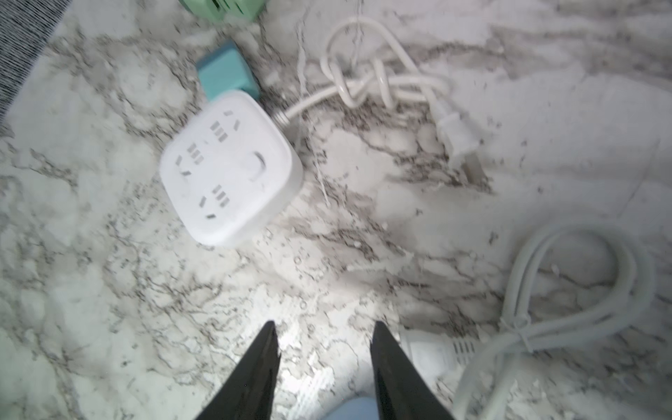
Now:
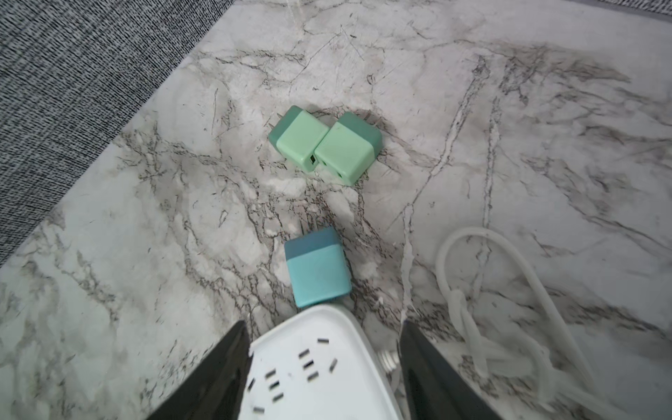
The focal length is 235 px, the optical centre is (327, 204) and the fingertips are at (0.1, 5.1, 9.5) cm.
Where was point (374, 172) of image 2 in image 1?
[272, 5]
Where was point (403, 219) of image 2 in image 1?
[296, 33]
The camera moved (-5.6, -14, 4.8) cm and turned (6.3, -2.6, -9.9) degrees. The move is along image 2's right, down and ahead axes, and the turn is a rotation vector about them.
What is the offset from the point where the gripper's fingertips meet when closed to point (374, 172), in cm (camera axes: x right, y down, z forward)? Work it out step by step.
In image 1: (272, 5)
Lens distortion: small, but non-square pixels can throw off triangulation
Depth ≈ 21.1 cm
Right of the camera ≈ 4.2 cm
Down from the camera ≈ -2.7 cm
Offset = (right, down, depth) − fingertips = (4.2, -2.7, 21.1) − (0.1, 5.1, 9.5) = (4.1, -7.8, 11.6) cm
Would closing now pinch that exact spot? no
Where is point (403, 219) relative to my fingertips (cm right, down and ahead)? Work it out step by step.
In image 1: (296, 33)
Lens distortion: small, but non-square pixels can throw off triangulation
Depth ≈ 19.2 cm
Right of the camera = (x − centre x) × depth ÷ focal length = (403 − 327) × 19.2 ÷ 235 = 6.2 cm
Down from the camera = (y − centre y) × depth ÷ focal length = (219 − 204) × 19.2 ÷ 235 = 1.2 cm
Offset = (right, down, depth) − fingertips = (6.2, 1.2, 19.2) − (0.1, 5.1, 9.5) = (6.1, -3.9, 9.7) cm
Would closing now pinch that exact spot? no
